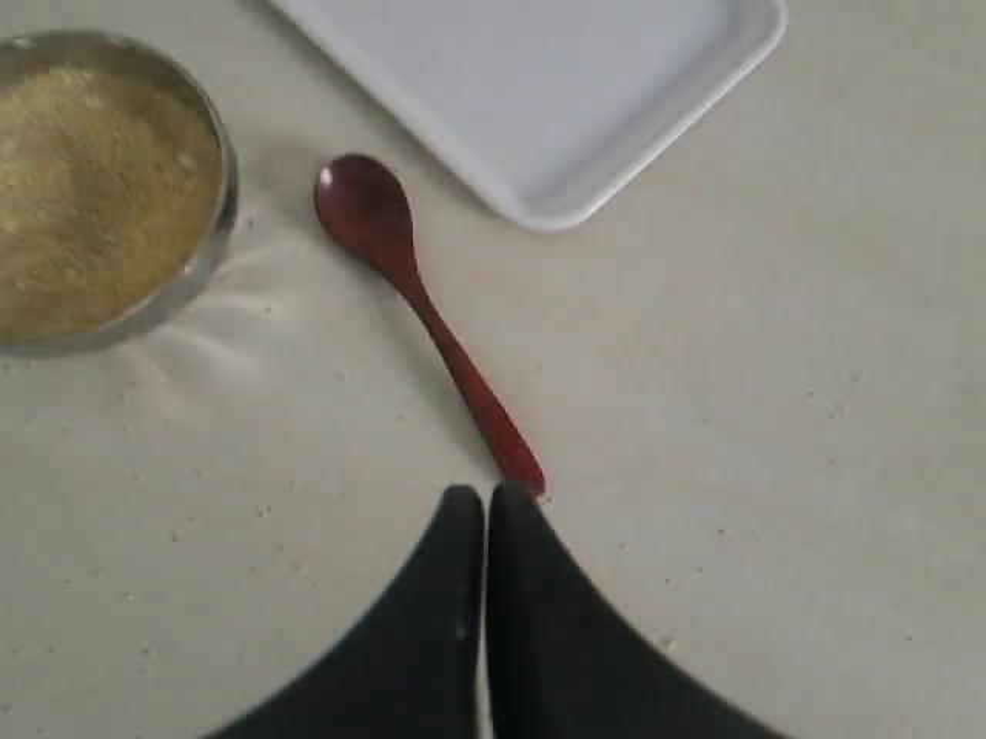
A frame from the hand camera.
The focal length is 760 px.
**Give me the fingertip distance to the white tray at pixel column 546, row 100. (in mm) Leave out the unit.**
304

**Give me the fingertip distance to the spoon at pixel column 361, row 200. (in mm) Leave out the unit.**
254

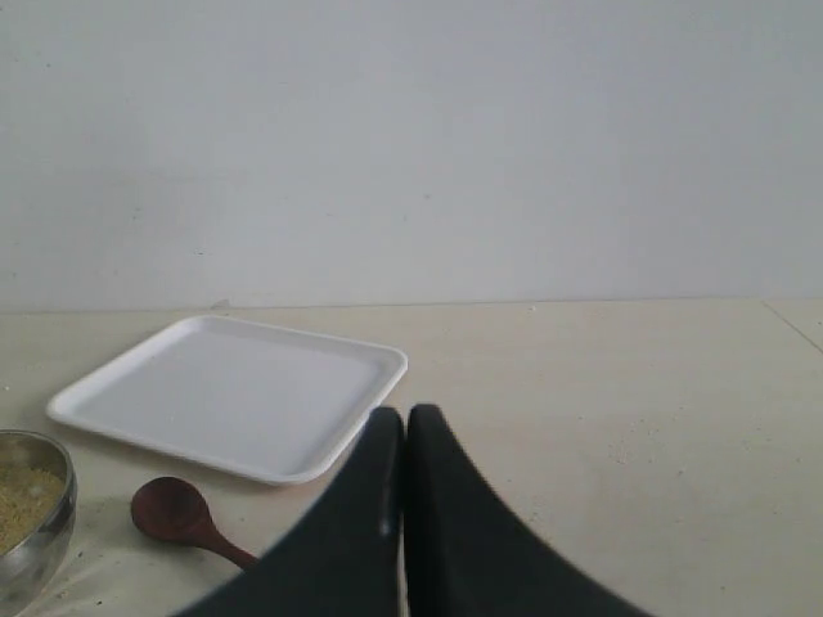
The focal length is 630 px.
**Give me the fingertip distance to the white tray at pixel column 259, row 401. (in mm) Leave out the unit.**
438

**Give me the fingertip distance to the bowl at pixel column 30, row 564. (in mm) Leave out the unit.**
305

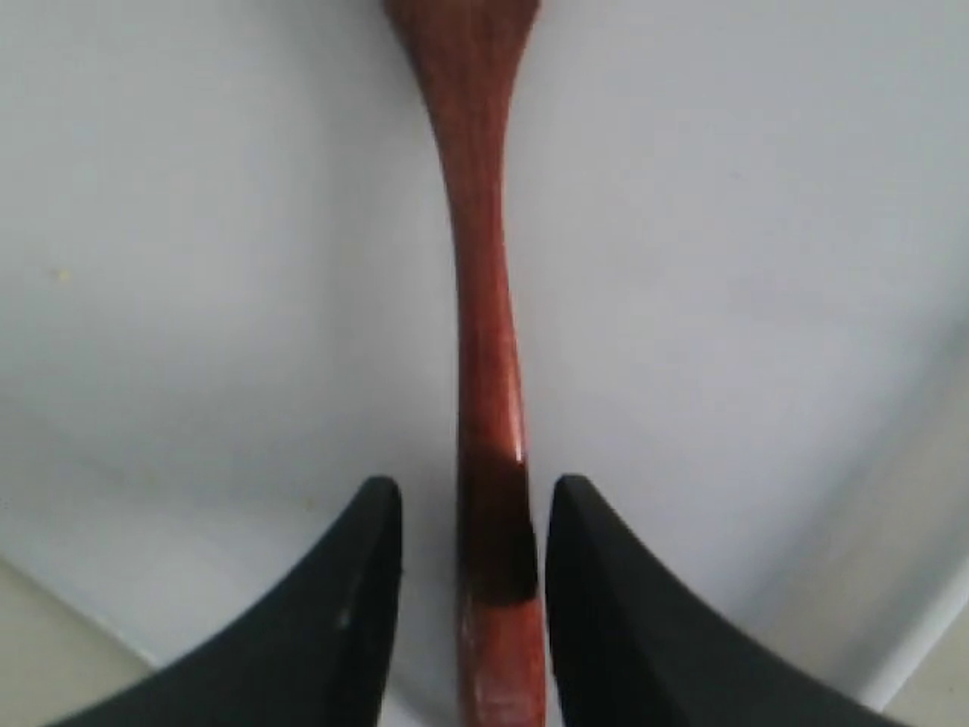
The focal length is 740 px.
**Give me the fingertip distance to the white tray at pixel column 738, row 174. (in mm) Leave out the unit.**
73

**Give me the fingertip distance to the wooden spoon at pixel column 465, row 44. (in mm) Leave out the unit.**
77

